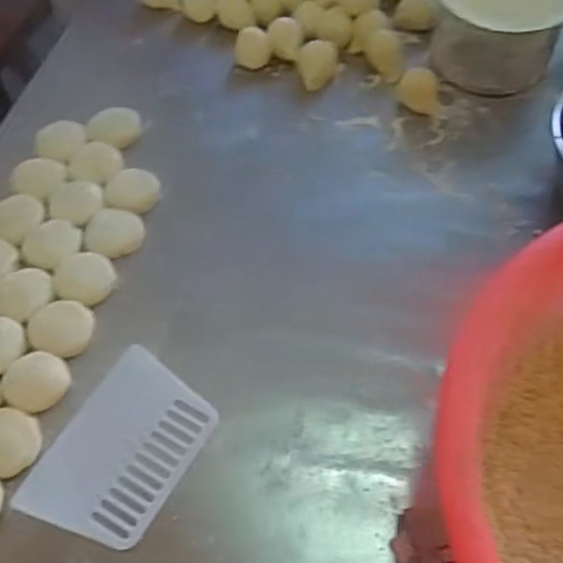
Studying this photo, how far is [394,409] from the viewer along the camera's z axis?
57.7 centimetres

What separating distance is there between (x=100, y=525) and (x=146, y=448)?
7.1 centimetres

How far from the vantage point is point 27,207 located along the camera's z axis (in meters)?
0.676

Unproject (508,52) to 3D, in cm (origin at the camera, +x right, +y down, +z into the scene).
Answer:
(23.9, -23.9, 72.0)

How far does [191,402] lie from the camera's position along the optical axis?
57.8 cm

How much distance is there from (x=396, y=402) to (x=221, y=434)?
15.6 cm

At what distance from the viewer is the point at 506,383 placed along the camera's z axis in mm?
517

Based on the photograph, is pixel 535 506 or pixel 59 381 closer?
pixel 535 506

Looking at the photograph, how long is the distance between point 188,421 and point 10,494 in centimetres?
15.9

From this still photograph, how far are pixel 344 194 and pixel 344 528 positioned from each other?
0.345 m

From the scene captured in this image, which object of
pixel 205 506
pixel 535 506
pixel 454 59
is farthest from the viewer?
pixel 454 59

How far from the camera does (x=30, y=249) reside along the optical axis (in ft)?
2.160

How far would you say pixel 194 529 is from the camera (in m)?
0.517

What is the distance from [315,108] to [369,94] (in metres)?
0.066

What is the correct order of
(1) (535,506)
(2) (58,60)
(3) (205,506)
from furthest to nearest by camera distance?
(2) (58,60)
(3) (205,506)
(1) (535,506)

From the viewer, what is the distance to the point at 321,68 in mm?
782

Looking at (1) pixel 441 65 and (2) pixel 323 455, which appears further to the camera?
(1) pixel 441 65

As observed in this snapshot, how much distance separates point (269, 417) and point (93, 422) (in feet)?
0.501

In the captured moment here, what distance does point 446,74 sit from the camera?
785mm

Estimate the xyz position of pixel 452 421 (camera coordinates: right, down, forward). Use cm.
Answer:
(11.0, 9.0, 41.9)

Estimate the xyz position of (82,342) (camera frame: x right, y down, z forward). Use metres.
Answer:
(-0.184, 0.057, 0.611)

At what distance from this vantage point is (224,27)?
856 millimetres
